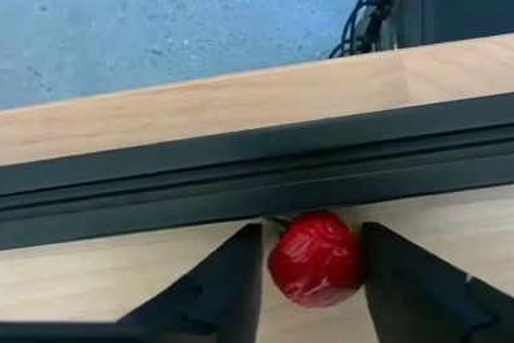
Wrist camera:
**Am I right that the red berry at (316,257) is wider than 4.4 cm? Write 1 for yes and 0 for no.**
0

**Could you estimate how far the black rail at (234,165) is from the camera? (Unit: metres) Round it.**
0.10

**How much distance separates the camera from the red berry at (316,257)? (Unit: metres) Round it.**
0.09

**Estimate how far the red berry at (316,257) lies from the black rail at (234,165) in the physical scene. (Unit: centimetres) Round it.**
3

